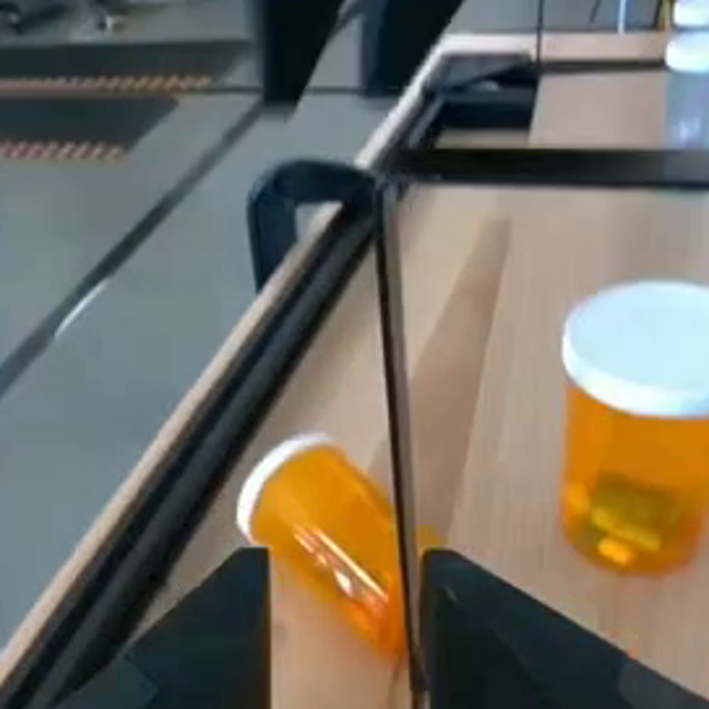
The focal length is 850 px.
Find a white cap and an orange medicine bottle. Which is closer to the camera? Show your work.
White cap: pixel (665, 340), depth ≈ 19.5 cm
Orange medicine bottle: pixel (311, 509), depth ≈ 25.8 cm
Comparison: 19.5 < 25.8
Answer: white cap
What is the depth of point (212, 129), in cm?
262.4
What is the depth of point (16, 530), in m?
1.461
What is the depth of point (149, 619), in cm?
29.4
